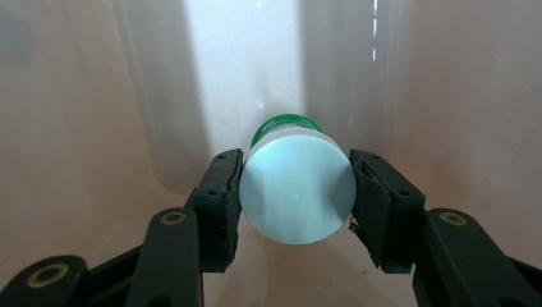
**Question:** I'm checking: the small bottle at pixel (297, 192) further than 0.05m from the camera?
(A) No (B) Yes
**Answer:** (B)

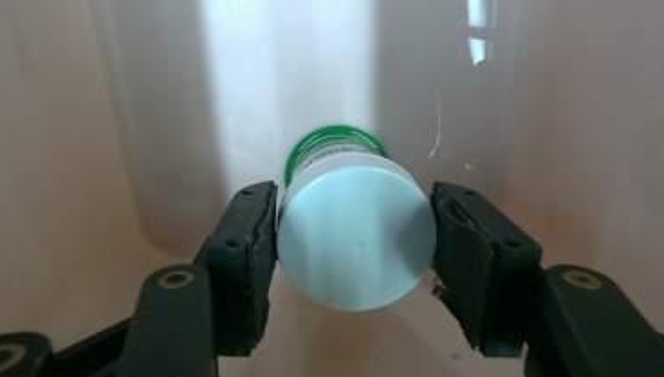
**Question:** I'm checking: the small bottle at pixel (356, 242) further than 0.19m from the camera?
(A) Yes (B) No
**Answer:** (B)

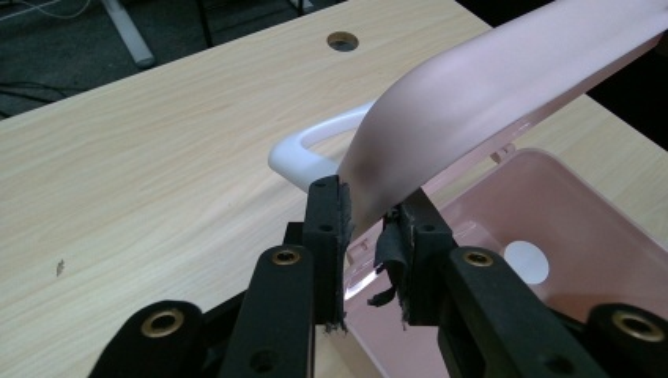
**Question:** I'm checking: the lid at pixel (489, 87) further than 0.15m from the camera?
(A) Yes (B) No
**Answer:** (B)

